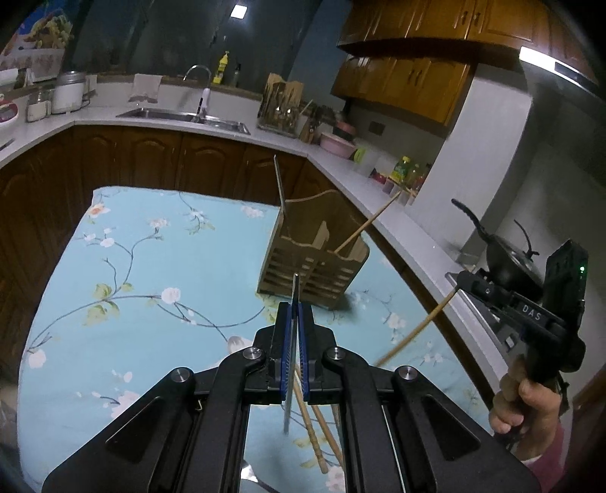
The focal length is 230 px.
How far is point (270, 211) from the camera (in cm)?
62.1
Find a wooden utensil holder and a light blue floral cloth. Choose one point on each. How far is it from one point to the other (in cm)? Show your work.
Wooden utensil holder: pixel (313, 262), depth ≈ 35.0 cm
Light blue floral cloth: pixel (152, 266), depth ≈ 33.7 cm
Gap in the image plane ≈ 26.3 cm
Depth gap = 35.0 − 33.7 = 1.3 cm
Straight-line distance = √(gap in the image plane² + depth gap²) = √(26.3² + 1.3²) = 26.3 cm
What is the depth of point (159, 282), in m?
0.320
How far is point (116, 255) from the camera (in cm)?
31.8
